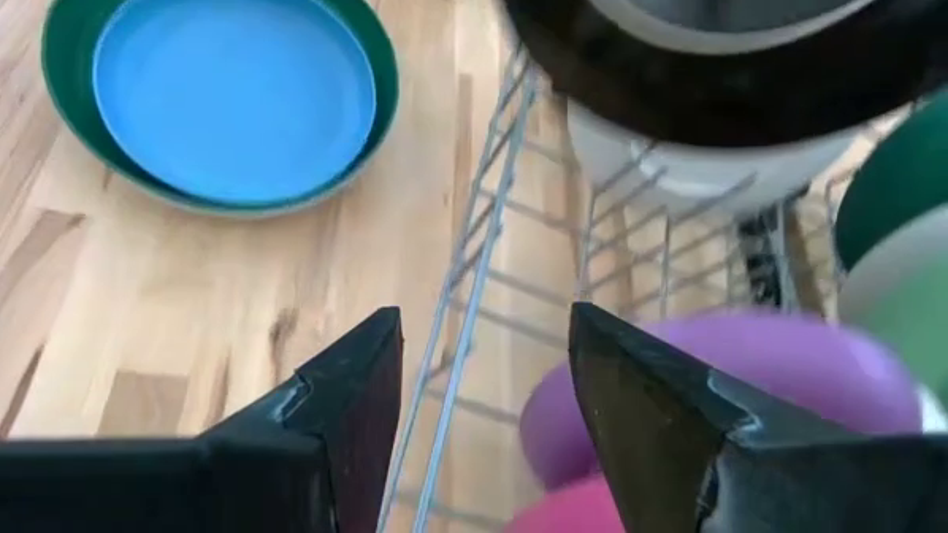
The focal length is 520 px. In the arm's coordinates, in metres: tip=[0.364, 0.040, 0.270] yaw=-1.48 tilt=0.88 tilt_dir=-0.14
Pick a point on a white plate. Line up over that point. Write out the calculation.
White plate: at (918, 240)
Where the gripper would land: (348, 461)
Offset right in the image ≈ 0.354 m
Offset up in the image ≈ 0.132 m
Image right, in the arm's axes = (cos(yaw), sin(yaw)) = (cos(-1.48), sin(-1.48)) = (0.091, -0.996)
Image up, in the arm's axes = (-sin(yaw), cos(yaw)) = (0.996, 0.091)
Move = offset right * image right + offset up * image up = 0.354 * (0.091, -0.996) + 0.132 * (0.996, 0.091) = (0.164, -0.341) m
New position = tip + move = (0.364, 0.040) + (0.164, -0.341) = (0.528, -0.301) m
Distance to move = sqrt(0.164^2 + (-0.341)^2) = 0.378 m
Lined up already (within 0.02 m)? 0.378 >= 0.02, so no
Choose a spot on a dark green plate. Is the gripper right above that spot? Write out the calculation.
Dark green plate: at (97, 7)
Where the gripper would land: (348, 461)
Offset right in the image ≈ -0.220 m
Offset up in the image ≈ 0.302 m
Image right, in the arm's axes = (cos(yaw), sin(yaw)) = (cos(-1.48), sin(-1.48)) = (0.091, -0.996)
Image up, in the arm's axes = (-sin(yaw), cos(yaw)) = (0.996, 0.091)
Move = offset right * image right + offset up * image up = -0.220 * (0.091, -0.996) + 0.302 * (0.996, 0.091) = (0.281, 0.247) m
New position = tip + move = (0.364, 0.040) + (0.281, 0.247) = (0.645, 0.287) m
Distance to move = sqrt(0.281^2 + 0.247^2) = 0.374 m
Lined up (within 0.02 m)? 0.374 >= 0.02, so no
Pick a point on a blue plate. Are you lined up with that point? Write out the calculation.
Blue plate: at (235, 75)
Where the gripper would land: (348, 461)
Offset right in the image ≈ -0.119 m
Offset up in the image ≈ 0.281 m
Image right, in the arm's axes = (cos(yaw), sin(yaw)) = (cos(-1.48), sin(-1.48)) = (0.091, -0.996)
Image up, in the arm's axes = (-sin(yaw), cos(yaw)) = (0.996, 0.091)
Move = offset right * image right + offset up * image up = -0.119 * (0.091, -0.996) + 0.281 * (0.996, 0.091) = (0.269, 0.144) m
New position = tip + move = (0.364, 0.040) + (0.269, 0.144) = (0.633, 0.184) m
Distance to move = sqrt(0.269^2 + 0.144^2) = 0.305 m
Lined up (within 0.02 m)? 0.305 >= 0.02, so no
